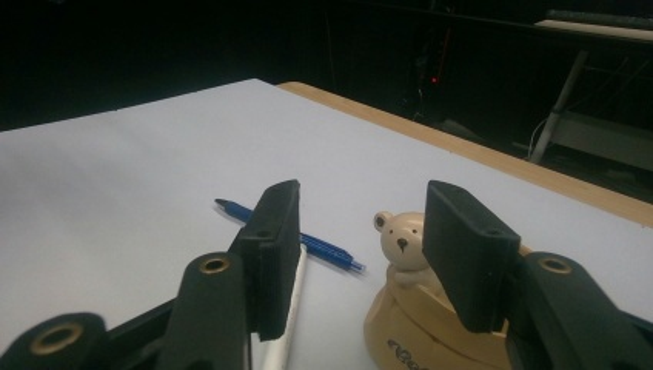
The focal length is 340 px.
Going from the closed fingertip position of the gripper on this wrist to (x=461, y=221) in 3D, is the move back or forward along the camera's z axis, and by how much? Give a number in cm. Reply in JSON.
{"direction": "back", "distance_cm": 4.0}

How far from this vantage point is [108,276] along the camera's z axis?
0.234 meters

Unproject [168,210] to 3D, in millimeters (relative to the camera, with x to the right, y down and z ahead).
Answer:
(-143, 23, 300)

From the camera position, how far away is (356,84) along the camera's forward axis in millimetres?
1526

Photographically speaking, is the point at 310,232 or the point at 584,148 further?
the point at 584,148

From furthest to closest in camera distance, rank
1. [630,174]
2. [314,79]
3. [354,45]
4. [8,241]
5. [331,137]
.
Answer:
[630,174] > [314,79] > [354,45] > [331,137] > [8,241]

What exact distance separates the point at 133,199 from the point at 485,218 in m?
0.319

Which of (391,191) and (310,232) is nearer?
(310,232)

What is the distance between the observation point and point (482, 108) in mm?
1759

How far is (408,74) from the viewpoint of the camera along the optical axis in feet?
5.799

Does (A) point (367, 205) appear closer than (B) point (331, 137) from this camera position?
Yes

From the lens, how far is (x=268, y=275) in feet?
0.193

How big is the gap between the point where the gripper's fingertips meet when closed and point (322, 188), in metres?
0.232

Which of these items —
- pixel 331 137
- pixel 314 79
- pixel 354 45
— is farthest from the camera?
pixel 314 79

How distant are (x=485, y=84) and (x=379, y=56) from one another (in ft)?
2.030

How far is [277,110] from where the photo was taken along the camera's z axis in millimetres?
514

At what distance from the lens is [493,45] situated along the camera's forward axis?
1.627 metres

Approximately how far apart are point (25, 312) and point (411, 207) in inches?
11.82

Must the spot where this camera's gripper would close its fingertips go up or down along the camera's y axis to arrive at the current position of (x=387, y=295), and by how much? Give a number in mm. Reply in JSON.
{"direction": "down", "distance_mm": 49}

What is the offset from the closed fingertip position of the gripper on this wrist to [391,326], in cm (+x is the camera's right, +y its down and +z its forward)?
(2.4, 6.4, 5.5)

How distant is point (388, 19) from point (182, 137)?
48.92 inches

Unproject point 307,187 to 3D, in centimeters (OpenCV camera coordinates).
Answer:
(-2.0, 0.3, 34.4)

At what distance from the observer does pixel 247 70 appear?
1.207 metres

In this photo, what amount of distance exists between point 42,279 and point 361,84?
57.17 inches

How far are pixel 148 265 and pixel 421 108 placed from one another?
194.7cm

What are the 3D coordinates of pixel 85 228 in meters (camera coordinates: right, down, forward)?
(-0.198, 0.036, 0.272)

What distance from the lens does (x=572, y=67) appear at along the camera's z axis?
4.475 feet
